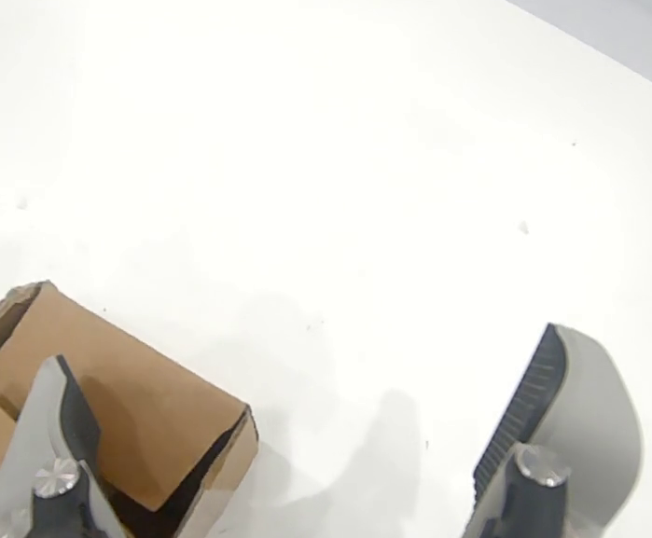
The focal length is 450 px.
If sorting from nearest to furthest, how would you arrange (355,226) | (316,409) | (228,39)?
1. (316,409)
2. (355,226)
3. (228,39)

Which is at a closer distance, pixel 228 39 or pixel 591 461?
pixel 591 461

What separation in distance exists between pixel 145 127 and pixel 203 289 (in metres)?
0.118

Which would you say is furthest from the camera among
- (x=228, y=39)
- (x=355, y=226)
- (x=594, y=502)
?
(x=228, y=39)

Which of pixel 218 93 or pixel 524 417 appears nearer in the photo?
pixel 524 417

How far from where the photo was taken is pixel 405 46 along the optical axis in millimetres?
344

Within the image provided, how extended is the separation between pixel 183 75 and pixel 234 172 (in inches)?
3.43

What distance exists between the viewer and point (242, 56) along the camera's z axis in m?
0.316

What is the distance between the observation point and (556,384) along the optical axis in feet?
0.276

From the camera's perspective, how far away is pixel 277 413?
200mm

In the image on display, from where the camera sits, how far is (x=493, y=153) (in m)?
0.303

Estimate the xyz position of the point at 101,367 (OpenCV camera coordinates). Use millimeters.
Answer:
(-64, 28, 122)

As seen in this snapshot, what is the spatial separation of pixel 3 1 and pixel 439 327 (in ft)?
1.235

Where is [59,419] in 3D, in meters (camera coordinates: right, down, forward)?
(-0.056, 0.031, 0.086)

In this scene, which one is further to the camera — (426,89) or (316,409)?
(426,89)

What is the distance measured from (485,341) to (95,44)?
1.020 ft

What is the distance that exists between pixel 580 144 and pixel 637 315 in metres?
0.122

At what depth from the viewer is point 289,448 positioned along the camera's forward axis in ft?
0.634

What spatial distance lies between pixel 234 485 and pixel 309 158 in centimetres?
19.0

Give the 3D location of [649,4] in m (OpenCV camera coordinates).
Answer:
(1.173, -0.953, 1.797)

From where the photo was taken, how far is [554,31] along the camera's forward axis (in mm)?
378

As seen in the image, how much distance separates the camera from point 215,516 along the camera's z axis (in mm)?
165

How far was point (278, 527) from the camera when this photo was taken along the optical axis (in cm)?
17.6
